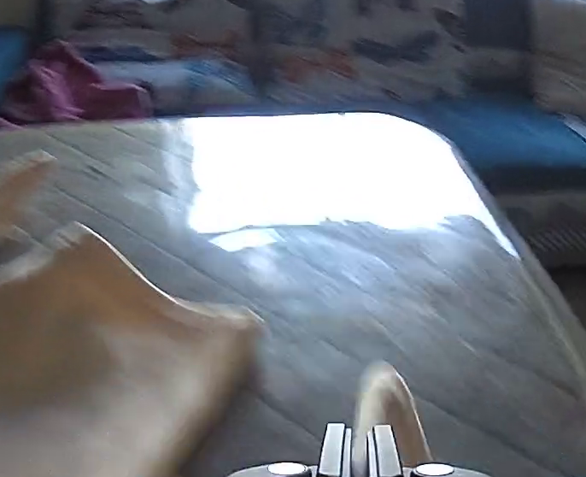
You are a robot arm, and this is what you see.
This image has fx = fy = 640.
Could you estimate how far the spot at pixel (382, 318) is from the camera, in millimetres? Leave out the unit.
350
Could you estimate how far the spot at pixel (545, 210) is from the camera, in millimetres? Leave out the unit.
1460
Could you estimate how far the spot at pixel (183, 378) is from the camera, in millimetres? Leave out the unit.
293
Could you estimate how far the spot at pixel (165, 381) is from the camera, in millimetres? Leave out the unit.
292
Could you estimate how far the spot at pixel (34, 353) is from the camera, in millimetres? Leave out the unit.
294
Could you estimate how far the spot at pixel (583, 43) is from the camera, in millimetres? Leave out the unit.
1857
